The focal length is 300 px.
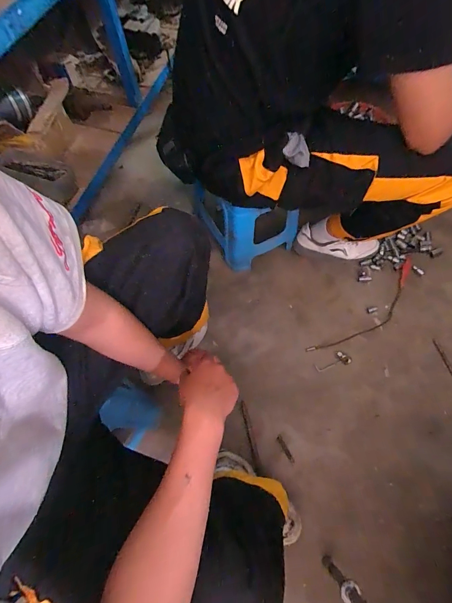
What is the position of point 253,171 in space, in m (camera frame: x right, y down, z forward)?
(0.061, -0.288, 0.676)

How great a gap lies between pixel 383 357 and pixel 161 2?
5.944ft

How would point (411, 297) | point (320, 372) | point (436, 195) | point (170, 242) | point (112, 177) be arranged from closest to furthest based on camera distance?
point (170, 242), point (436, 195), point (320, 372), point (411, 297), point (112, 177)

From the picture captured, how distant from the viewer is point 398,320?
39.48 inches

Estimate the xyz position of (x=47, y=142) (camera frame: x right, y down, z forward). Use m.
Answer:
(-0.575, -0.512, 0.982)

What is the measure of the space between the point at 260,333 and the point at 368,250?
0.474 metres

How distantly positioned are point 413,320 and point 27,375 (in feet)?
3.560

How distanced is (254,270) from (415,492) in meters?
0.796

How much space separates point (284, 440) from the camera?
0.871m

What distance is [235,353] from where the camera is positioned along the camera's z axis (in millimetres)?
992

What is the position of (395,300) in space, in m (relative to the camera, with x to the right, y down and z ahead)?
(0.576, -0.005, 1.035)

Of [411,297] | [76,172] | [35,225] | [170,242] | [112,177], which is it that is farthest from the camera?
[112,177]

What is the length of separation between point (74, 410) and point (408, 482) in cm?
87.5

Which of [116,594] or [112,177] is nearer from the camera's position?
[116,594]

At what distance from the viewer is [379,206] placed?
0.711m

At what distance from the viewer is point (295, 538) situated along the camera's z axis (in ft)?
2.330

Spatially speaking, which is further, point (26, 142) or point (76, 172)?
point (76, 172)

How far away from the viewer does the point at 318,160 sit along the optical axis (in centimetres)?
64.8

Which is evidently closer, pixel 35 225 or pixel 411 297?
pixel 35 225

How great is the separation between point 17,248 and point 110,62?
4.761ft

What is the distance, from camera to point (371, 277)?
3.486ft

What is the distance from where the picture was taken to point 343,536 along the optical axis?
0.781 meters

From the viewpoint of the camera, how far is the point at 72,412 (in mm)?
519
